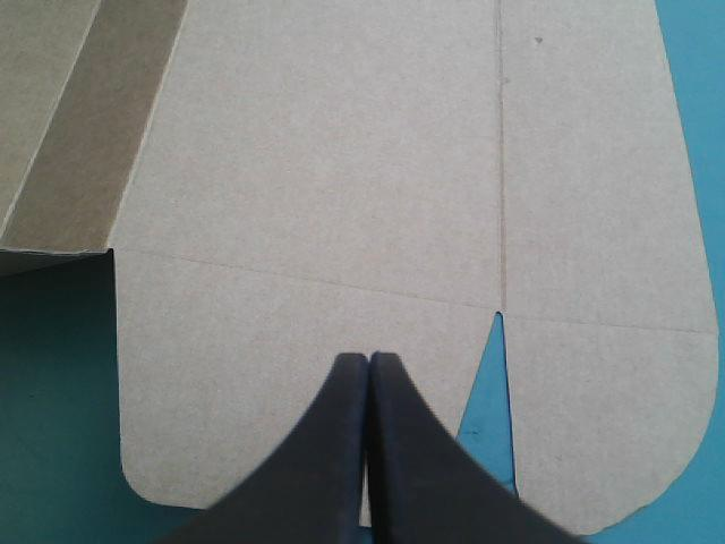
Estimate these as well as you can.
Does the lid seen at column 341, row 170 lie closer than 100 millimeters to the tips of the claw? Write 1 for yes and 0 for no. 0
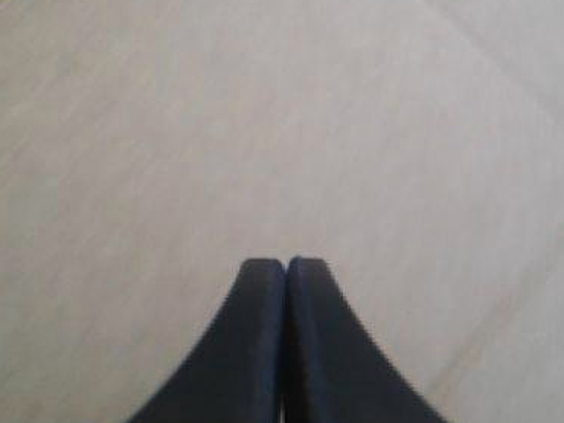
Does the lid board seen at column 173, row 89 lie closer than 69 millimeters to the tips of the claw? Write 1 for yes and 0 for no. 0
